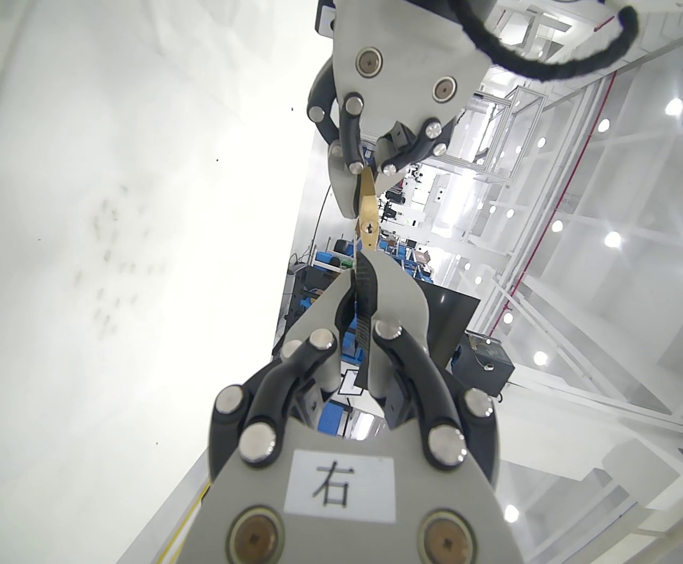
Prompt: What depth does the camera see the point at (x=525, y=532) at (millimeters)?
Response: 5042 mm.

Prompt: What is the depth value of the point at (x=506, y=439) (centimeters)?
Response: 296.2 cm.

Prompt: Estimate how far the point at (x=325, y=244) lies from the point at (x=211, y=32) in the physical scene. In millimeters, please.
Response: 3501 mm.

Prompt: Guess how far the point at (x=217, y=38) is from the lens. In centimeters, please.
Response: 18.7 cm.

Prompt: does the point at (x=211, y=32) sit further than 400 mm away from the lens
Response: Nope.

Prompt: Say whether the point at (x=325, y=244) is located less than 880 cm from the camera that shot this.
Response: Yep.

